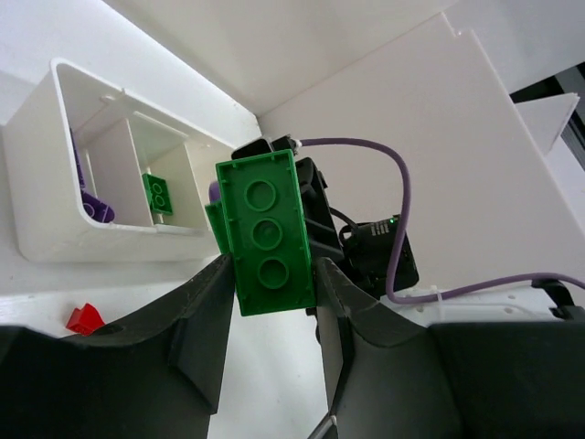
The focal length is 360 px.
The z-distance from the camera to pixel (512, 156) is 74 centimeters.
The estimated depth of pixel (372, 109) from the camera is 87 centimeters.
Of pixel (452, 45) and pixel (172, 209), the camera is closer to pixel (172, 209).
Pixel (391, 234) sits 34 centimeters from the camera.
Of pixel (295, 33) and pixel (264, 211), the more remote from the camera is pixel (295, 33).
